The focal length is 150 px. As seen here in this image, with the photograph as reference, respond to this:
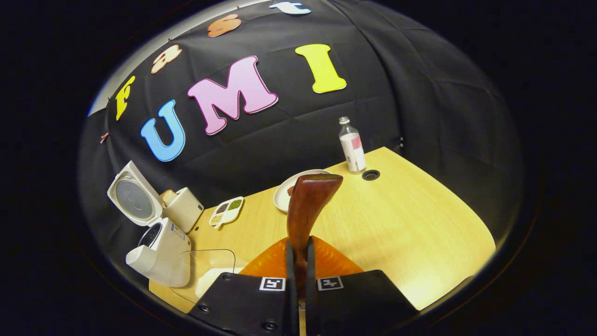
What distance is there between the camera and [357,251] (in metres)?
0.211

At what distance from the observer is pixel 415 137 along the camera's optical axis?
0.559m

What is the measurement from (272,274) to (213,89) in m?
0.701

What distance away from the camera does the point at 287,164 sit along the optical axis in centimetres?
65.1

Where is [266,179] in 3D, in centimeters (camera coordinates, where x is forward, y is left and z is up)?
(67.4, 15.7, -4.9)

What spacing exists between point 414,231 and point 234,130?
0.681 m

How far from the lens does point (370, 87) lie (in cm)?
52.3

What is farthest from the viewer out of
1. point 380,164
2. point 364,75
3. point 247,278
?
point 364,75

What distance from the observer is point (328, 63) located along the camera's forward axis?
467mm

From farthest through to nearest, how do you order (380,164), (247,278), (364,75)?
(364,75) > (380,164) > (247,278)

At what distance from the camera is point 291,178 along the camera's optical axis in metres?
0.517

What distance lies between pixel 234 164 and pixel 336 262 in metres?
0.637

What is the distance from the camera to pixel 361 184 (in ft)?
1.228

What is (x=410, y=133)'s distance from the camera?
57.9cm

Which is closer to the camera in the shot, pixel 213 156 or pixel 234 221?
pixel 234 221

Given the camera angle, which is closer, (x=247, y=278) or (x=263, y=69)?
(x=247, y=278)

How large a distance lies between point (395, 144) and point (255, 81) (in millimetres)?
742

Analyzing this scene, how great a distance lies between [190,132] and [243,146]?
11.26 inches

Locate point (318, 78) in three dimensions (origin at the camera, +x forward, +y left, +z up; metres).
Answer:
(0.498, -0.073, 0.422)

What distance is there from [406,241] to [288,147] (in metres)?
0.551

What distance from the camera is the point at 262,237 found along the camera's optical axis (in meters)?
0.338

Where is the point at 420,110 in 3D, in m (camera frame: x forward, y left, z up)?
(0.456, -0.542, 0.308)

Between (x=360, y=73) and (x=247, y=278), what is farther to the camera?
(x=360, y=73)
